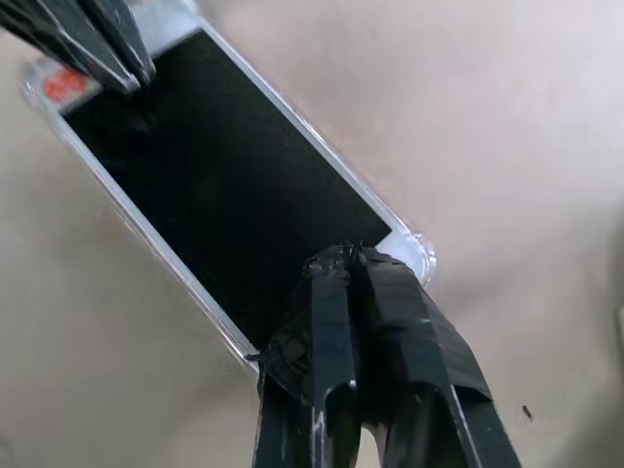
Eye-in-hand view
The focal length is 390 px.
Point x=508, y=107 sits 11.6 cm from the camera.
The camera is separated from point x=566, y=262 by 10.3 cm.
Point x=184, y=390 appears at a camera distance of 9.3 cm.
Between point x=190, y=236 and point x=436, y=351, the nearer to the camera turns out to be point x=436, y=351.
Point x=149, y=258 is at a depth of 10.0 cm.
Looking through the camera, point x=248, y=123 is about 11.1 cm away.
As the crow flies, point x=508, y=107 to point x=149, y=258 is 11.3 cm.
